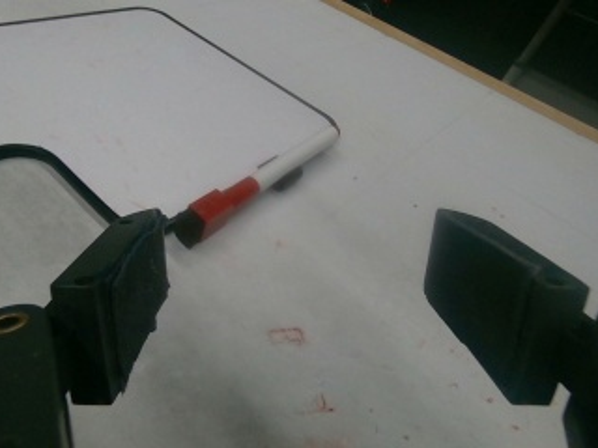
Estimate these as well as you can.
**How far back from the lens is the spot at [447, 163] (millimetres)? Leave out the unit.**
281

**is the camera less than 400 mm away from the spot at [363, 152]
Answer yes or no.**
yes

**Check whether the distance from the camera to the spot at [593, 28] is below 2000 mm. Answer yes or no.**
yes

**What depth would a depth sensor at the camera report for the spot at [137, 191] (millimetres)? Leave out the unit.**
179

